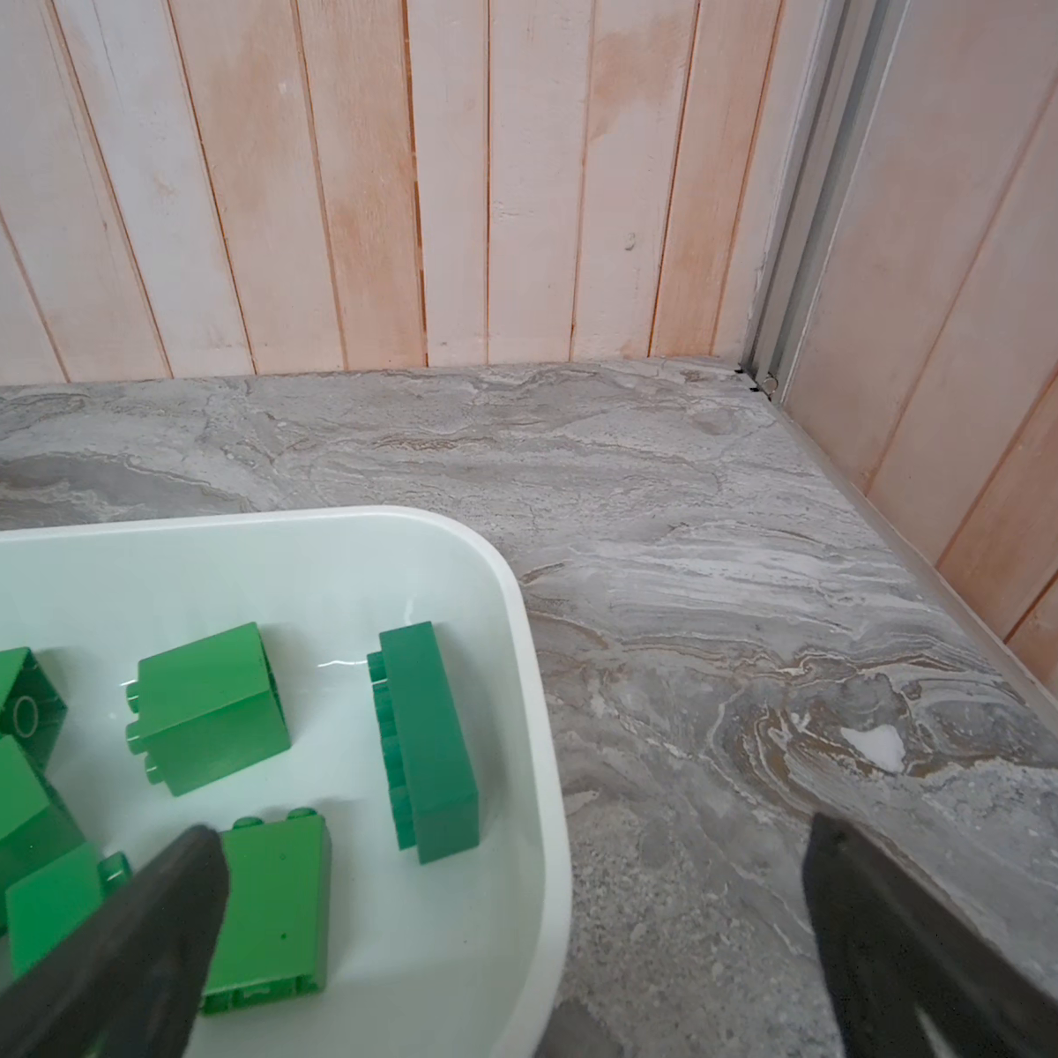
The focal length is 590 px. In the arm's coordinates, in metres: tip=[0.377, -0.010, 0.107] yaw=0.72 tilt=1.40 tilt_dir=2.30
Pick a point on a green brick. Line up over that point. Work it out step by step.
Green brick: at (427, 762)
Spot straight below the gripper: (504, 1041)
Offset right in the picture: about -0.022 m
Offset up in the picture: about 0.052 m
Picture right, in the arm's axes = (cos(yaw), sin(yaw)) = (cos(0.72), sin(0.72)) = (0.752, 0.659)
Picture up, in the arm's axes = (-sin(yaw), cos(yaw)) = (-0.659, 0.752)
Move = offset right * picture right + offset up * picture up = -0.022 * (0.752, 0.659) + 0.052 * (-0.659, 0.752) = (-0.051, 0.025) m
Target = tip + move = (0.377, -0.010) + (-0.051, 0.025) = (0.326, 0.015) m
Length of the move = sqrt((-0.051)^2 + 0.025^2) = 0.057 m
Lined up before the move (within 0.02 m)? 0.057 >= 0.02, so no
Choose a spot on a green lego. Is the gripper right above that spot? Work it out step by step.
Green lego: at (204, 729)
Spot straight below the gripper: (504, 1041)
Offset right in the picture: about -0.094 m
Offset up in the picture: about 0.066 m
Picture right, in the arm's axes = (cos(yaw), sin(yaw)) = (cos(0.72), sin(0.72)) = (0.752, 0.659)
Picture up, in the arm's axes = (-sin(yaw), cos(yaw)) = (-0.659, 0.752)
Move = offset right * picture right + offset up * picture up = -0.094 * (0.752, 0.659) + 0.066 * (-0.659, 0.752) = (-0.114, -0.012) m
Target = tip + move = (0.377, -0.010) + (-0.114, -0.012) = (0.263, -0.022) m
Length of the move = sqrt((-0.114)^2 + (-0.012)^2) = 0.115 m
Lined up (within 0.02 m)? 0.115 >= 0.02, so no
